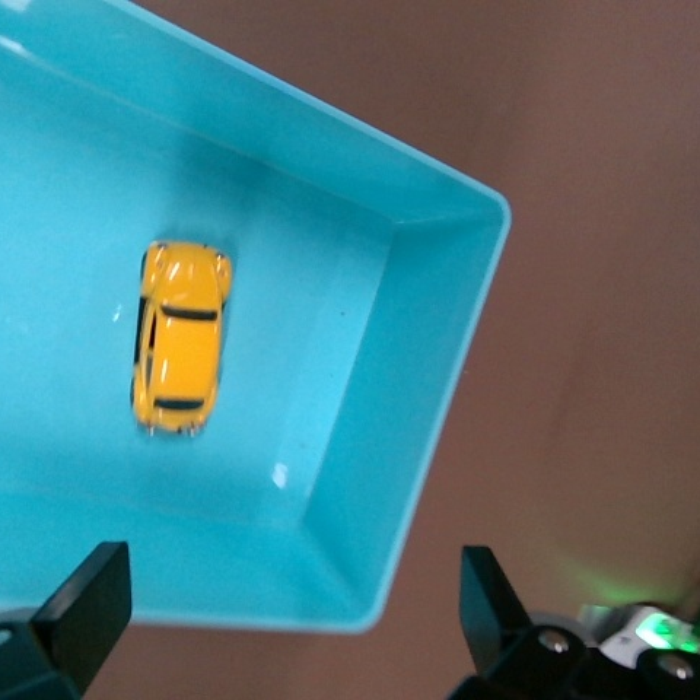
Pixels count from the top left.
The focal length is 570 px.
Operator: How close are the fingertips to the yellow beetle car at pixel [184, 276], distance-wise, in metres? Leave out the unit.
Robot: 0.192
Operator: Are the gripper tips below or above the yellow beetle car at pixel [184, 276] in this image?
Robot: below
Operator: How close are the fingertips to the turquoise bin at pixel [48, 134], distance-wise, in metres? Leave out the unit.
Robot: 0.259
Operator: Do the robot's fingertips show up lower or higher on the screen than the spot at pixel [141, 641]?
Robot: higher
